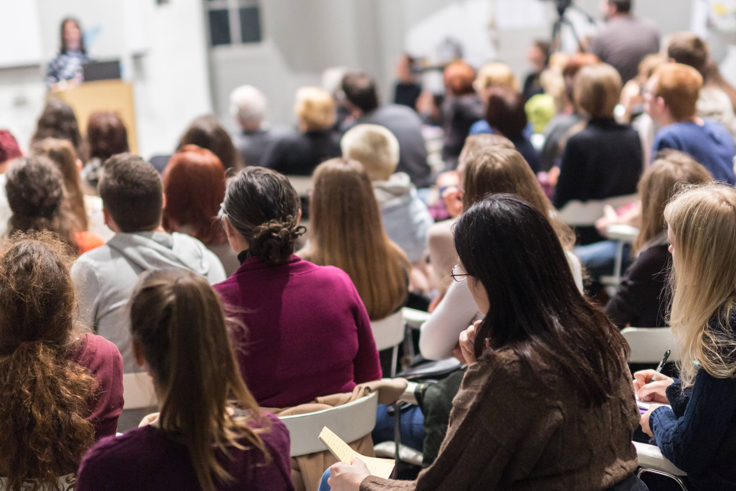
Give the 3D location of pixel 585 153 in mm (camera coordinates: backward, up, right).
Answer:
(-5032, 431, 1015)

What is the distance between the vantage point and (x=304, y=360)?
2.68 m

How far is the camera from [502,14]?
10.8 meters

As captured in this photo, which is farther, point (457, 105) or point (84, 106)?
point (84, 106)

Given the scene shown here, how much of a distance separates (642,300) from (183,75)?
8.91 metres

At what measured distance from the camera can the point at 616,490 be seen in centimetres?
202

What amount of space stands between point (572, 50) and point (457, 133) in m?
3.65

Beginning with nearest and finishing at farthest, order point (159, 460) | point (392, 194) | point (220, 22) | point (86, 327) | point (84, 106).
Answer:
point (159, 460)
point (86, 327)
point (392, 194)
point (84, 106)
point (220, 22)

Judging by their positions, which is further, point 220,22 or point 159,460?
point 220,22

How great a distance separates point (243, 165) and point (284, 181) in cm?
270

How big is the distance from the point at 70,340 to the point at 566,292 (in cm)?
106

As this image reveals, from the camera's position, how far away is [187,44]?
11.4 m

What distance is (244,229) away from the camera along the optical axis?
9.06ft

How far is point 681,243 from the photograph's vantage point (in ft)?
7.28

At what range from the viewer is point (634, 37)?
7759mm

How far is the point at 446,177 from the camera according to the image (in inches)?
224

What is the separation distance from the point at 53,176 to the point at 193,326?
200cm

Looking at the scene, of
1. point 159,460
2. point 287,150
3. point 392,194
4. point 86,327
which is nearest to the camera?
point 159,460

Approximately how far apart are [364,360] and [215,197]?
1.26 metres

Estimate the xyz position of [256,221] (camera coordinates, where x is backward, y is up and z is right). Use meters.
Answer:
(-2.73, 0.06, -0.28)

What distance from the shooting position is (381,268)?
3.50m

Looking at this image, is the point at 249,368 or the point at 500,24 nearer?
the point at 249,368

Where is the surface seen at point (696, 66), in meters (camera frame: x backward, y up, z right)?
(-5.86, 0.98, 1.80)
